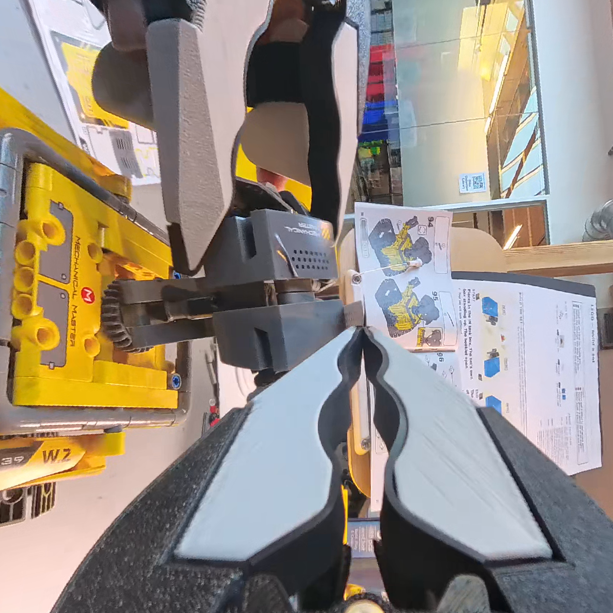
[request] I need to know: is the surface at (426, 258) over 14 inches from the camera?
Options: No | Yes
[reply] Yes
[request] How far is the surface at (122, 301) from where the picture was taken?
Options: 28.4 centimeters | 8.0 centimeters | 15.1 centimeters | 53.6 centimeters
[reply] 15.1 centimeters
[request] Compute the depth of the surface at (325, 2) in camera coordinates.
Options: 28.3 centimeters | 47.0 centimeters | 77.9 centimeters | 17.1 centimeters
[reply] 17.1 centimeters
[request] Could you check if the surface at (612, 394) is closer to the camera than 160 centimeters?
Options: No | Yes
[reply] No
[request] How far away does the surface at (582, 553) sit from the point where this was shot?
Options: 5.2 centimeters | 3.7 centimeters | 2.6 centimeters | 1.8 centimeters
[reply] 5.2 centimeters
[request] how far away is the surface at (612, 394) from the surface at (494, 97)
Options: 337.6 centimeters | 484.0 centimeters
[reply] 337.6 centimeters
